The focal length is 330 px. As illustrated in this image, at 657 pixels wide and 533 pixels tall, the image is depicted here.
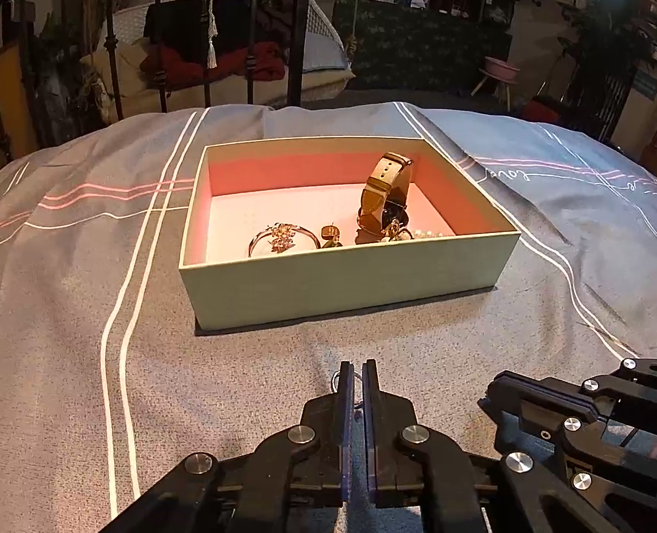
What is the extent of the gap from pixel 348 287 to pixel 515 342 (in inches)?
4.19

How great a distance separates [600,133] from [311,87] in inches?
89.72

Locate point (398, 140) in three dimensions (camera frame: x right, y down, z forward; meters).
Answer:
(0.061, -0.115, 0.281)

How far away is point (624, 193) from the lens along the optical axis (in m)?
0.368

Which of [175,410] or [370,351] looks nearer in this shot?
[175,410]

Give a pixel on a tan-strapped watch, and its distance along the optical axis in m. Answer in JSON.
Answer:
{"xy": [385, 192], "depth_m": 0.218}

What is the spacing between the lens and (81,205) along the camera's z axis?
24.7cm

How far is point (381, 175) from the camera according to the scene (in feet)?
0.723

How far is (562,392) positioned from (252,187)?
270mm

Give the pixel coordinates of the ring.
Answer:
[338, 379]

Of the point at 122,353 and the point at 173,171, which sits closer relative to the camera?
the point at 122,353

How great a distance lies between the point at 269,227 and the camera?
0.249 meters

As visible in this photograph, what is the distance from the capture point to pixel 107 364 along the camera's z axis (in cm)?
14.4

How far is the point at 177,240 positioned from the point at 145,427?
0.143 metres

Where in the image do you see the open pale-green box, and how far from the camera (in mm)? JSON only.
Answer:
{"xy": [350, 284], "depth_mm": 176}

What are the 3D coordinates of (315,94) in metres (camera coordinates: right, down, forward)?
(-0.070, -0.740, 1.299)

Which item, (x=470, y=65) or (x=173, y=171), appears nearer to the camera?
(x=173, y=171)

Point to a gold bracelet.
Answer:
[281, 238]

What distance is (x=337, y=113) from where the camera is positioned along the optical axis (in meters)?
0.436

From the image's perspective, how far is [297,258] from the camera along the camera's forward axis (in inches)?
6.16

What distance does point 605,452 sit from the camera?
71 millimetres
